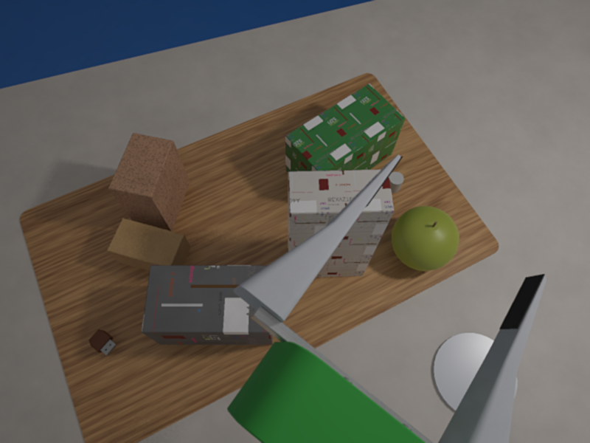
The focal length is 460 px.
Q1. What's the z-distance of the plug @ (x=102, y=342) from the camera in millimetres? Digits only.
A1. 491

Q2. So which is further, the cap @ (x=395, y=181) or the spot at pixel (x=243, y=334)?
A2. cap @ (x=395, y=181)

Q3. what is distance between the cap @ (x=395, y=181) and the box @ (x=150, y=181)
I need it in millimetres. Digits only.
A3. 286

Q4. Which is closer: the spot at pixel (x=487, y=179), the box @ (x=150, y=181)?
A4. box @ (x=150, y=181)

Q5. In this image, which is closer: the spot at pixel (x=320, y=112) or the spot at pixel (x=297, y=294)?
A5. spot at pixel (x=297, y=294)

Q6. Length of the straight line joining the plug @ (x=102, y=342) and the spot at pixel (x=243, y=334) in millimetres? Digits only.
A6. 164

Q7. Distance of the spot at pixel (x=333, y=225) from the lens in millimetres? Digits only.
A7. 233

